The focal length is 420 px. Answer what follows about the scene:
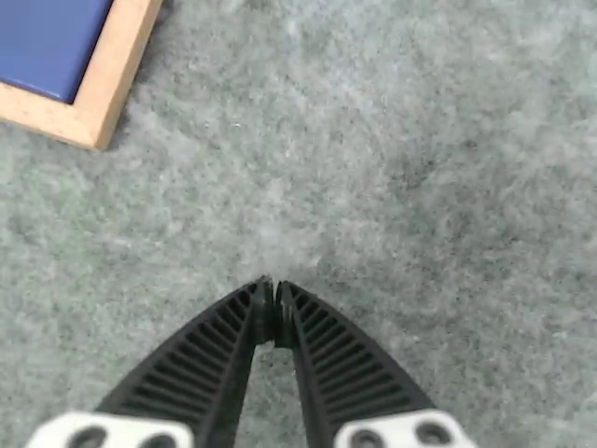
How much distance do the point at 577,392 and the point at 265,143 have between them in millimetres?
138

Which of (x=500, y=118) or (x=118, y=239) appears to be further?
(x=500, y=118)

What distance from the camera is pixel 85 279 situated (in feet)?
0.419

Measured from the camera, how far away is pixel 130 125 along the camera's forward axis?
134 millimetres

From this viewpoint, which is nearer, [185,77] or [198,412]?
[198,412]

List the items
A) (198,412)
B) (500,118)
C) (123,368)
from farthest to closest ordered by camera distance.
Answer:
(500,118), (123,368), (198,412)

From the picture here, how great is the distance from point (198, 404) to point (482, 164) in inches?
4.77

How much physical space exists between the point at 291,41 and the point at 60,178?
0.086m

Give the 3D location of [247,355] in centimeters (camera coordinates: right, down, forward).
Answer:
(-1.5, 3.3, 10.6)

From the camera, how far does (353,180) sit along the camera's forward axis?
0.468ft

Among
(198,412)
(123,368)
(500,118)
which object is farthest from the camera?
(500,118)

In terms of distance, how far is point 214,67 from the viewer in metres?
0.139

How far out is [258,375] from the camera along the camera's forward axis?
132 mm

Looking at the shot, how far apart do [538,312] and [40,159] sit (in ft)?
0.561

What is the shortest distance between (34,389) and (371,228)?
114mm

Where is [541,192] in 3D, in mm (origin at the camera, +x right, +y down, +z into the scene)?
(84, -11, 152)

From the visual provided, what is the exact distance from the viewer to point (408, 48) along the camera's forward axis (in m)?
0.150

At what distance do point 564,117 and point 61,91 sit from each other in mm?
170

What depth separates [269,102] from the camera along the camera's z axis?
0.462 feet

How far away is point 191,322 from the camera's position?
4.04 inches

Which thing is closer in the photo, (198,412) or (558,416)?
(198,412)

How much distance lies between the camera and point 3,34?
0.122 meters

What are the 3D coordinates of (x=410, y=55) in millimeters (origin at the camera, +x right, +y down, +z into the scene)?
(37, -60, 149)
